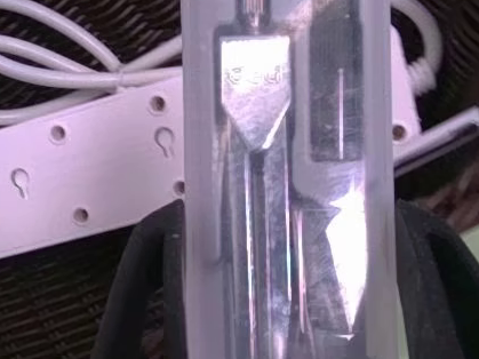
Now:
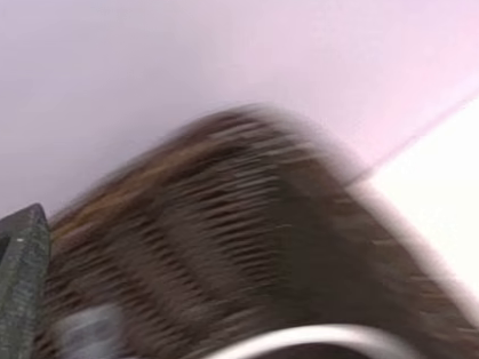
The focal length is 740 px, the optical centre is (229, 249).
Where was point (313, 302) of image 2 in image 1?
out of view
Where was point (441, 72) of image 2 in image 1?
out of view
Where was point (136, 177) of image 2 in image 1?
out of view
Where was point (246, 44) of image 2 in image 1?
out of view
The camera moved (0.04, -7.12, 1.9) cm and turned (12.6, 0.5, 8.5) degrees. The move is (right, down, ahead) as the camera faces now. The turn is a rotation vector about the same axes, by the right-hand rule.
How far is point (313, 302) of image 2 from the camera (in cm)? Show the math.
Same point in image 1: out of view, so can't triangulate
Estimated depth ≈ 31.7 cm
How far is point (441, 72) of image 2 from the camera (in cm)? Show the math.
Same point in image 1: out of view, so can't triangulate
Estimated depth ≈ 34.9 cm
